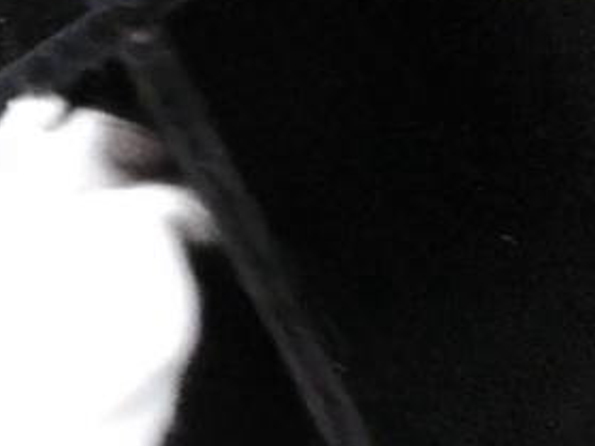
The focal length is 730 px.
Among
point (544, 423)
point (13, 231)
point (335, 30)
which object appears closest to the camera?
point (13, 231)

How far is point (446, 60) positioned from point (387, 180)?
0.084ft

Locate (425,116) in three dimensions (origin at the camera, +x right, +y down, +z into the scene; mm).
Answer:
(25, -20, 138)

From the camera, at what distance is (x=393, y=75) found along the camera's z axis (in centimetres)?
13.5

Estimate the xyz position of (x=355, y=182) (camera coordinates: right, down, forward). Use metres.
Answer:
(0.011, -0.008, 0.139)

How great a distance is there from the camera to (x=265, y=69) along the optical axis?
5.05 inches

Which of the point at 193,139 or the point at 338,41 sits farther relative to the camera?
the point at 338,41

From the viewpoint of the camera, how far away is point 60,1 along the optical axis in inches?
4.45

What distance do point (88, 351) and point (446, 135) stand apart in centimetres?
8.7

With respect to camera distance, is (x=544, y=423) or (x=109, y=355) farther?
(x=544, y=423)

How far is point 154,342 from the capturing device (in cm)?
7.9

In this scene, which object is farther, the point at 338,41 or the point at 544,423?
the point at 338,41

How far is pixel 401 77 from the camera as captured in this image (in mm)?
135

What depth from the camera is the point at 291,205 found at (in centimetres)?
13.7

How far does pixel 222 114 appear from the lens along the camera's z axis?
0.422 feet

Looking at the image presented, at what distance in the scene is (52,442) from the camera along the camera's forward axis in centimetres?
8.1

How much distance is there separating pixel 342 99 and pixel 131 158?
2.60 inches

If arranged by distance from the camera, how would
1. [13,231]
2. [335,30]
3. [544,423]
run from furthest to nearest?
[335,30]
[544,423]
[13,231]

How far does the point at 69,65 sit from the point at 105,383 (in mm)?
36

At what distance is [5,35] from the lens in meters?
0.112

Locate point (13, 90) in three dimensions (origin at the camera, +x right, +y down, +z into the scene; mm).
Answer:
(-28, -14, 69)

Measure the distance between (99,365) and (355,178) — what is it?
7.3 cm

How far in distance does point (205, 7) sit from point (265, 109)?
0.070 ft
